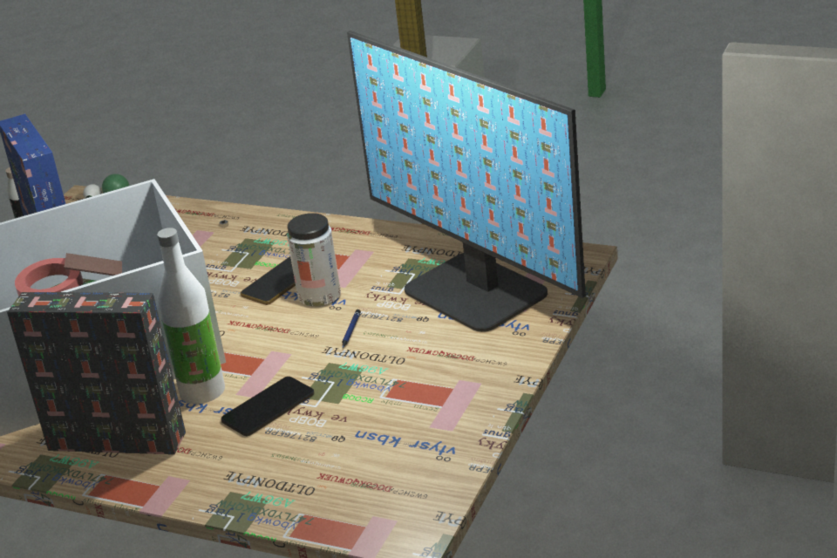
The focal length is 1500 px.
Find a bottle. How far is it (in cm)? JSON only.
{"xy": [187, 327], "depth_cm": 236.1}
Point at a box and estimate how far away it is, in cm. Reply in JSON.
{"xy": [98, 371], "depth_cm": 226.5}
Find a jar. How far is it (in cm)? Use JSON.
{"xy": [313, 260], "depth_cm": 259.5}
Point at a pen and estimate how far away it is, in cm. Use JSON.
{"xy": [350, 328], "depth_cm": 256.4}
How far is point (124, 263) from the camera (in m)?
2.70
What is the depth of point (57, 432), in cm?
234.7
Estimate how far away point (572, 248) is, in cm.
236.7
